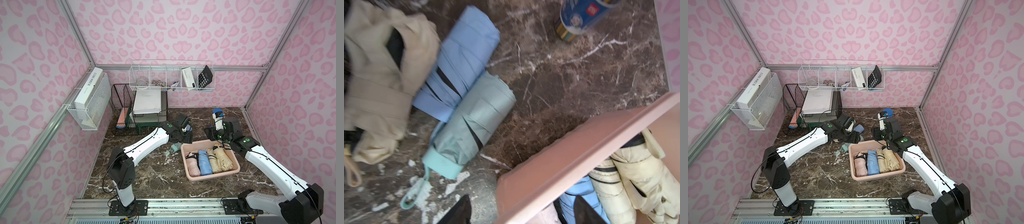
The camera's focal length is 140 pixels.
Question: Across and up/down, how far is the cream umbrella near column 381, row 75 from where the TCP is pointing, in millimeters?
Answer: left: 154, up: 63

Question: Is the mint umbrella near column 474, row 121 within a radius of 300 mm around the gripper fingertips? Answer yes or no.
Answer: yes

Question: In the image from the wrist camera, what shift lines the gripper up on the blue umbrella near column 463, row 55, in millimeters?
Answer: left: 82, up: 79

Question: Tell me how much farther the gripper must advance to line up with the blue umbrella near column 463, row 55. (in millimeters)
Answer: 154

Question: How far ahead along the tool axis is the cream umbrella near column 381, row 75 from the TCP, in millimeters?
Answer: 96

